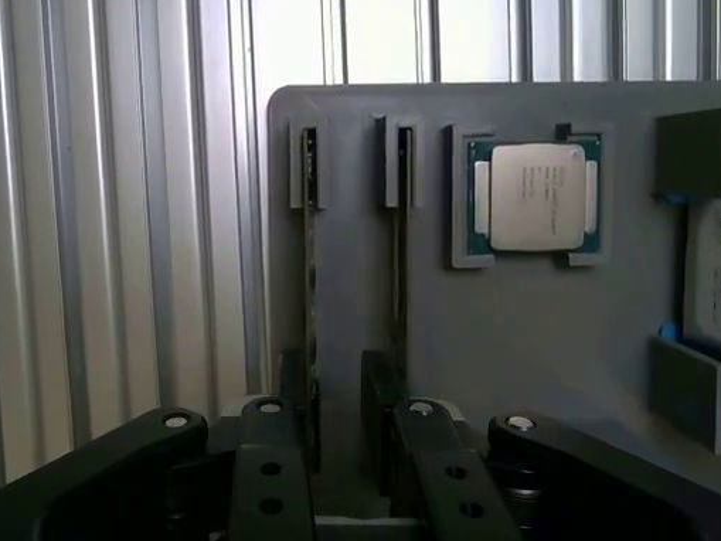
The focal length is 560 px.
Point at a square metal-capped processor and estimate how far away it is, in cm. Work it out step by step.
Location: (538, 179)
Edges: (538, 143), (538, 251)
Size in the image = 251 - 143 = 108 px
Actual size ≈ 4.2 cm
Distance = focal length × actual size / size in the image = 560 × 4.2 / 108 = 21.8 cm
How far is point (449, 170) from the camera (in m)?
0.23
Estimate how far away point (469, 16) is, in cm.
23.5
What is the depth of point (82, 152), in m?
0.24
